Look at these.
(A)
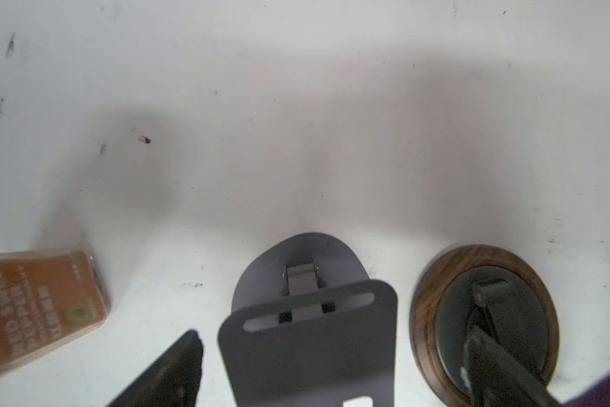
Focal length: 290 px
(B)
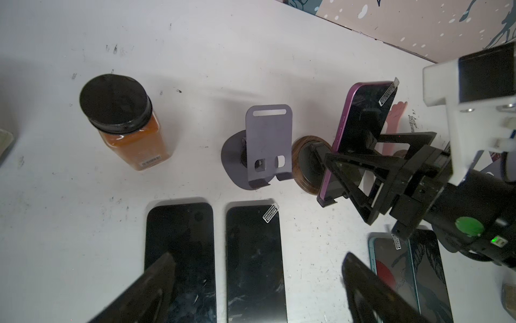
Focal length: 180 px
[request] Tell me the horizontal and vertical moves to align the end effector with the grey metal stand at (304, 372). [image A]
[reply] Left: 0.9 cm and down: 1.6 cm
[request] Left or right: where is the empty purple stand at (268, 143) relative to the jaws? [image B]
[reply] Right
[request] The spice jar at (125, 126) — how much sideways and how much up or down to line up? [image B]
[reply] Left: 9.5 cm and up: 4.7 cm
